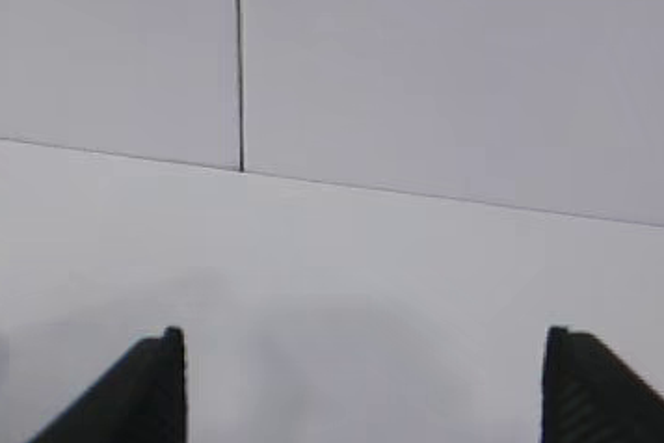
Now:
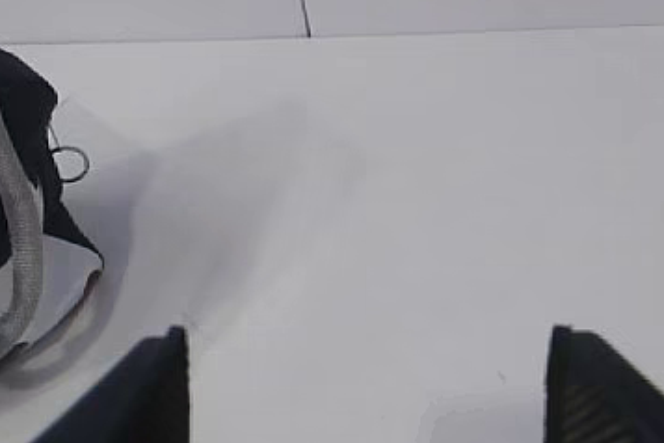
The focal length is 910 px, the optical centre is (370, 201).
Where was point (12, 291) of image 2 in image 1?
out of view
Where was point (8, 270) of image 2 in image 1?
out of view
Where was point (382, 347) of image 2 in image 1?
out of view
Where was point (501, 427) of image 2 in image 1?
out of view
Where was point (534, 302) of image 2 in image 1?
out of view
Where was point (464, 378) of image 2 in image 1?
out of view
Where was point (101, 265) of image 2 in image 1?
out of view
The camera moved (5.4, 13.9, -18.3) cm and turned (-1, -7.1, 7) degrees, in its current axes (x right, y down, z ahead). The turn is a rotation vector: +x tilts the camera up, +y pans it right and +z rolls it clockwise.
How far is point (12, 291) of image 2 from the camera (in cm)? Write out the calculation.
Same point in image 1: out of view, so can't triangulate
Estimated depth ≈ 50.2 cm
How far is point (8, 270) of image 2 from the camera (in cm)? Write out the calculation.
Same point in image 1: out of view, so can't triangulate
Estimated depth ≈ 50.7 cm
